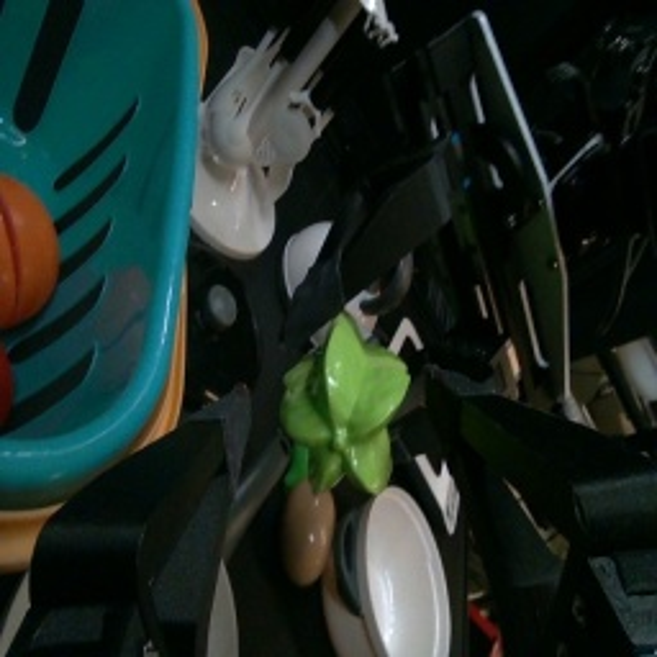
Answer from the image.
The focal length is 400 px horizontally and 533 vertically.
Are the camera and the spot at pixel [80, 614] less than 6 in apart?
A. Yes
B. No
A

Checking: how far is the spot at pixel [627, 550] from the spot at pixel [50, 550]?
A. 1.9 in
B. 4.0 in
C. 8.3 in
B

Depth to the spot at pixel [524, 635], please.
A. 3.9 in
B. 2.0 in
A

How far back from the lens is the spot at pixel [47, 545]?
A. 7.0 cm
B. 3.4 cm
A

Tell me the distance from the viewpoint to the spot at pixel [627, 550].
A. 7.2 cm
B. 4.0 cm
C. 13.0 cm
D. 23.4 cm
A

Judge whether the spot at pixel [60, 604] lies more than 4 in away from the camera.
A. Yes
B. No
B

